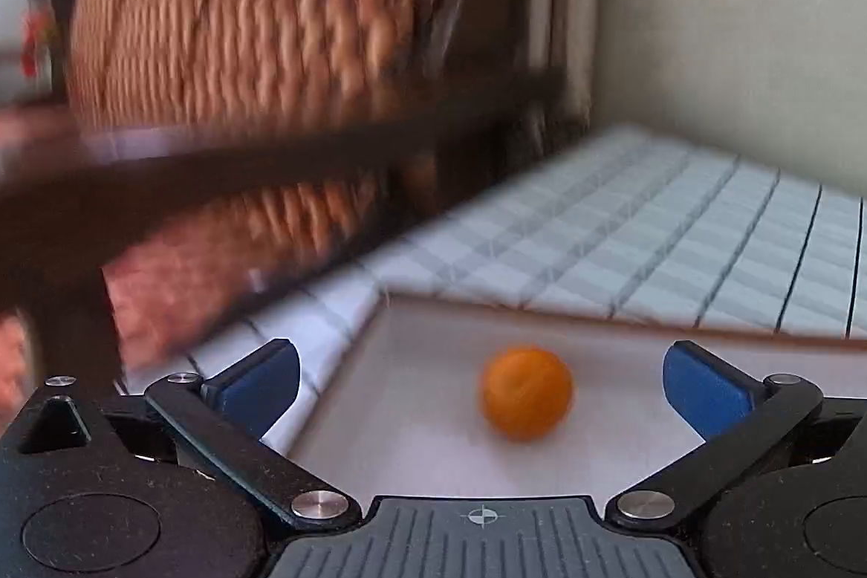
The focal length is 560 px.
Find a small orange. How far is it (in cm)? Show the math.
Position in the image: (527, 386)
Opposite edges: (492, 424), (558, 358)
Size in pixels = sqrt((558 - 492)^2 + (424 - 358)^2) = 93 px
Actual size: about 4.0 cm
Distance = focal length * actual size / size in pixels = 560 * 4.0 / 93 = 24.1 cm
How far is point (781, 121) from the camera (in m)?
0.542
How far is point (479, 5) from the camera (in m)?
0.546
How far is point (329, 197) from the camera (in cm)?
59.8
